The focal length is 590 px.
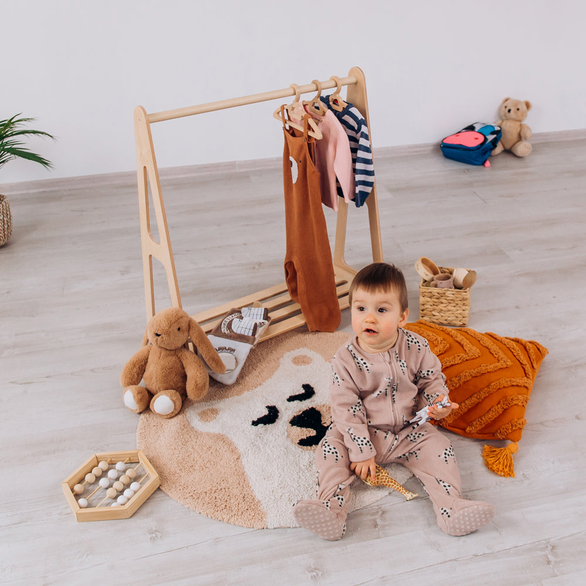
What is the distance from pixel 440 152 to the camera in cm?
338

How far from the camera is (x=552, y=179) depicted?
3006mm

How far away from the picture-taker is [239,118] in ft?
10.1

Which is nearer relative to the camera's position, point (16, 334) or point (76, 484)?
point (76, 484)

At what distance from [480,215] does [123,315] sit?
1.65m

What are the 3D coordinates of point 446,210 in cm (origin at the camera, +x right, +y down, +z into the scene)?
(72, -39, 276)

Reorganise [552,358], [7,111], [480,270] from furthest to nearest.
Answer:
[7,111] → [480,270] → [552,358]

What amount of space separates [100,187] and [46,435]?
1.78 metres

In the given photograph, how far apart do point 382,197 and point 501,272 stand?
82 cm

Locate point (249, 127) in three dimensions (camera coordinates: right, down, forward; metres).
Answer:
(-0.23, -0.88, 3.12)

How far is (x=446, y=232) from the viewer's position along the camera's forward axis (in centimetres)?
258

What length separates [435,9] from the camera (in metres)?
2.98

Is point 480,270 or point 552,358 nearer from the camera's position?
point 552,358

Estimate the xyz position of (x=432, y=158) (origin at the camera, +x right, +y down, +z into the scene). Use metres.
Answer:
(0.79, -0.76, 3.31)

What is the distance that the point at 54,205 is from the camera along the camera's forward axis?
2.91 m

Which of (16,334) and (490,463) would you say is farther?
(16,334)

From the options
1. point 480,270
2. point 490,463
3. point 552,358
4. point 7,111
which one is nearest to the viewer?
point 490,463

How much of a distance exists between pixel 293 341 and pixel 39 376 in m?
0.81

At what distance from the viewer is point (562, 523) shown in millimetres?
1335

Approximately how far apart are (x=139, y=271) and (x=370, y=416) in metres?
1.29

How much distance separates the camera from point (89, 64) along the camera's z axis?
283cm

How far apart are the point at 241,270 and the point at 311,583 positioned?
1.34 meters

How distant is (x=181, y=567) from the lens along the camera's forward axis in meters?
1.28
